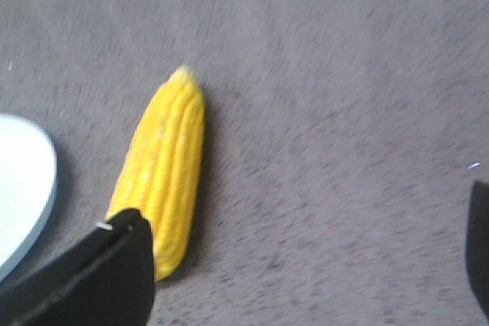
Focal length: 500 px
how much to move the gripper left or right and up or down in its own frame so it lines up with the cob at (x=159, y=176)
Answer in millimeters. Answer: left 93 mm, down 81 mm
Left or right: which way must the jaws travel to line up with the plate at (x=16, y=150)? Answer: left
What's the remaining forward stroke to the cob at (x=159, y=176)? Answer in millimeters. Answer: about 178 mm
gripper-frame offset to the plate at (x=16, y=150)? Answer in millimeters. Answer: left 228 mm, down 103 mm, forward 258 mm
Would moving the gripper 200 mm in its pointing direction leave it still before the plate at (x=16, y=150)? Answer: yes
